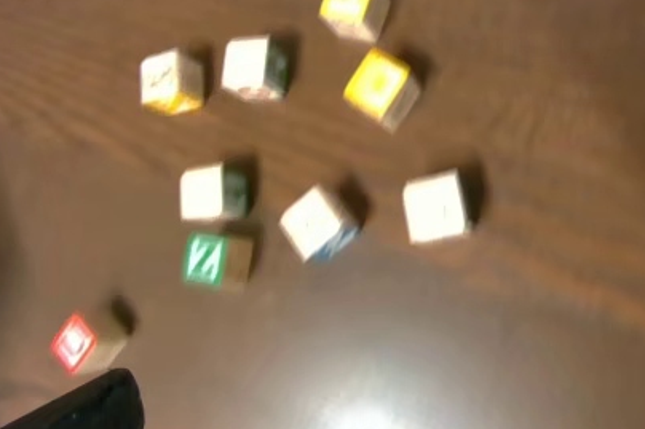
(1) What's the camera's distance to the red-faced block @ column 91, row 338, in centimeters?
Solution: Maybe 34.6 cm.
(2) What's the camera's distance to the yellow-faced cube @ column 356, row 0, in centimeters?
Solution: Maybe 31.1 cm.
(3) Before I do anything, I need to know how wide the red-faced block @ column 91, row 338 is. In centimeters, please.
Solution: Roughly 4.0 cm.
